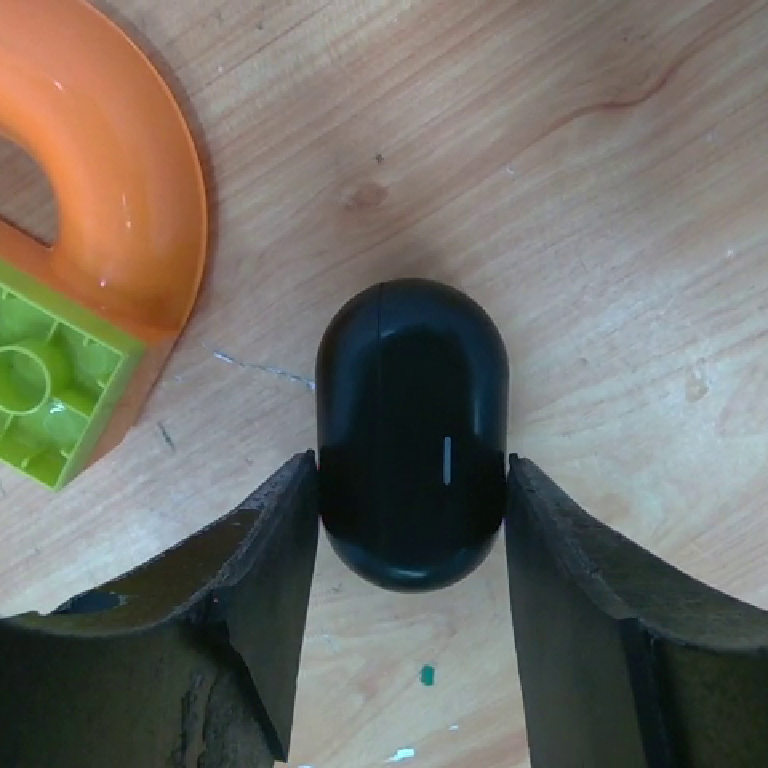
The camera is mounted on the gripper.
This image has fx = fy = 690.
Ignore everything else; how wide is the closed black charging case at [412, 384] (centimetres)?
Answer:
3.8 centimetres.
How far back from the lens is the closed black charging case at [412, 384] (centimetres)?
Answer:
13.3 centimetres.
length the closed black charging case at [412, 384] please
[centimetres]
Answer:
6.3 centimetres.
